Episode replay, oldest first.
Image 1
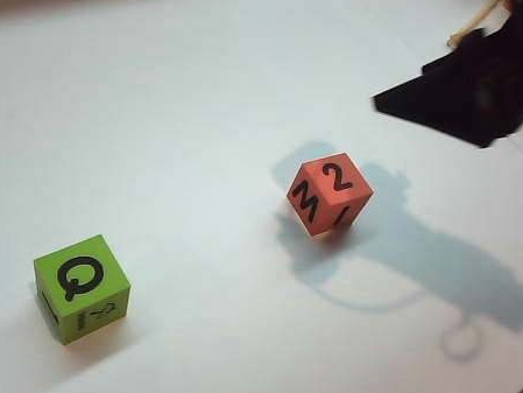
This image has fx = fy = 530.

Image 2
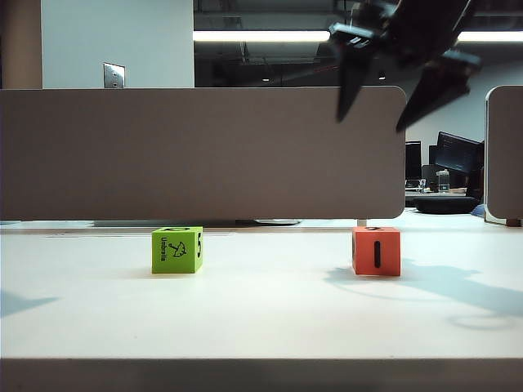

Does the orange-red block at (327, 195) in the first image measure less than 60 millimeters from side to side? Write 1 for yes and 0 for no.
0
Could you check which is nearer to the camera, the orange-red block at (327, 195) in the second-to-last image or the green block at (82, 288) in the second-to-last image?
The green block
